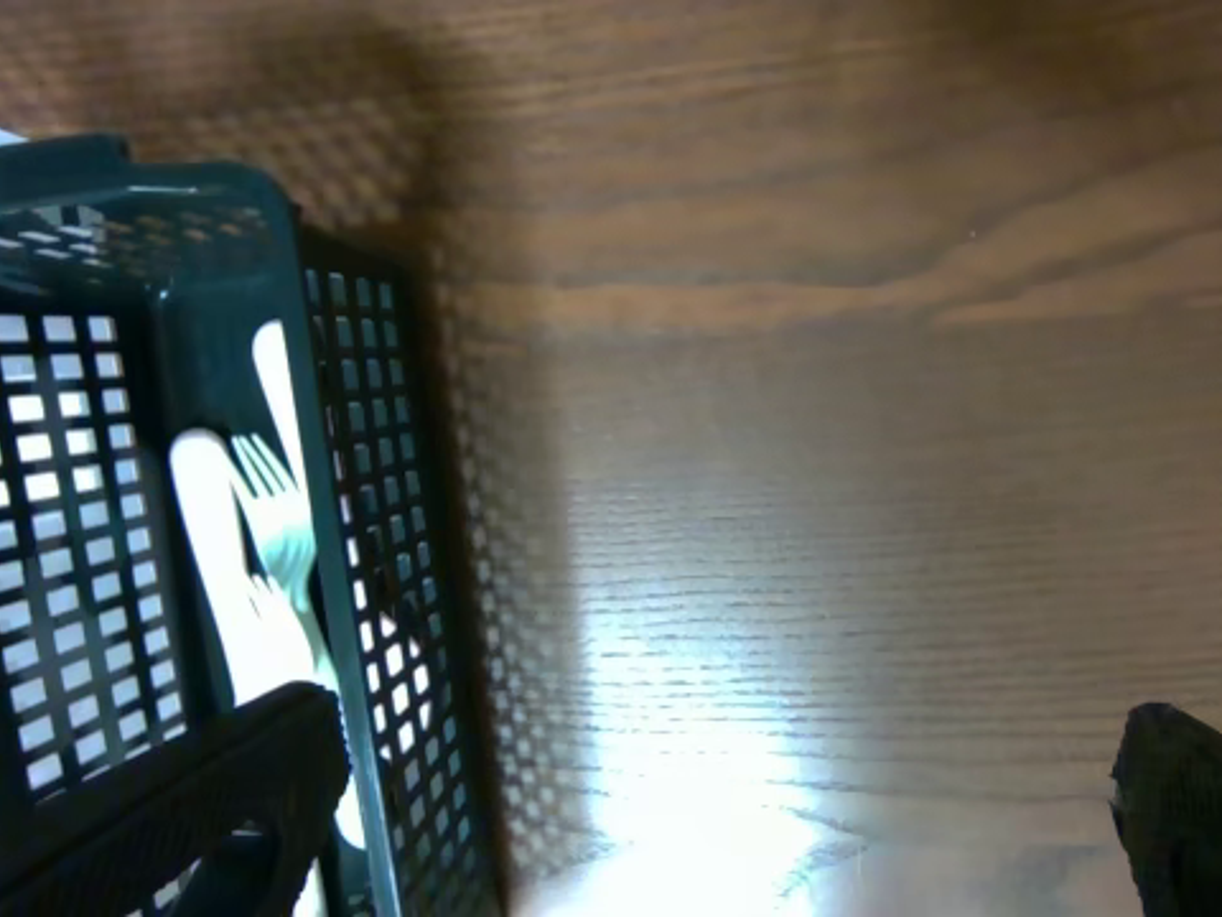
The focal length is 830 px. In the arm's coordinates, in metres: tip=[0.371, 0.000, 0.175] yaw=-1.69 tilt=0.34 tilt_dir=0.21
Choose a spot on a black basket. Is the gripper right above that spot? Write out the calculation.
Black basket: at (110, 268)
Spot straight below the gripper: (791, 501)
Gap right in the image ≈ -0.218 m
Gap up in the image ≈ 0.077 m
Image right, in the arm's axes = (cos(yaw), sin(yaw)) = (cos(-1.69), sin(-1.69)) = (-0.119, -0.993)
Image up, in the arm's axes = (-sin(yaw), cos(yaw)) = (0.993, -0.119)
Move = gap right · image right + gap up · image up = -0.218 · (-0.119, -0.993) + 0.077 · (0.993, -0.119) = (0.102, 0.207) m
New position = tip + move = (0.371, 0.000) + (0.102, 0.207) = (0.473, 0.207) m
Length of the move = √(0.102² + 0.207²) = 0.231 m
Lined up (within 0.02 m)? 0.231 ≥ 0.02, so no
